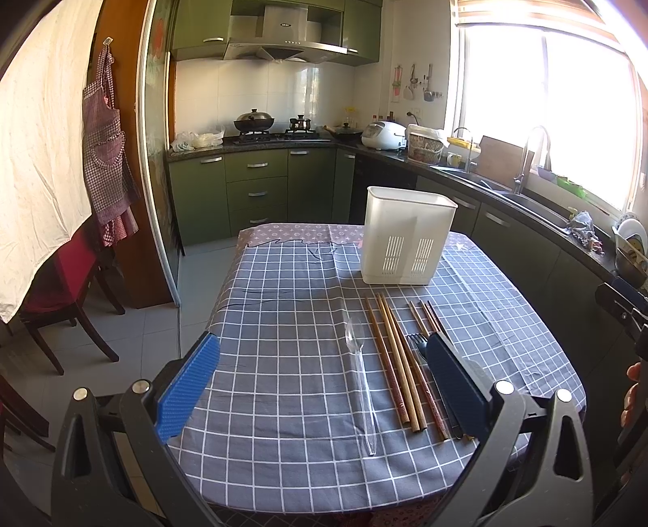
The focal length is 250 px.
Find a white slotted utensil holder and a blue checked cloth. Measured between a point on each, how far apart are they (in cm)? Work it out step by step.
White slotted utensil holder: at (408, 236), depth ≈ 37.5 cm
Blue checked cloth: at (291, 324), depth ≈ 34.5 cm
Offset in the image plane ≈ 22.1 cm
Depth offset = 37.5 - 34.5 = 3.0 cm
Straight-line distance = √(offset in the image plane² + depth offset²) = √(22.1² + 3.0²) = 22.3 cm
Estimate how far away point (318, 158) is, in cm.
183.4
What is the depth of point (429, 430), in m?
0.21
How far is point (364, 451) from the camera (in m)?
0.20
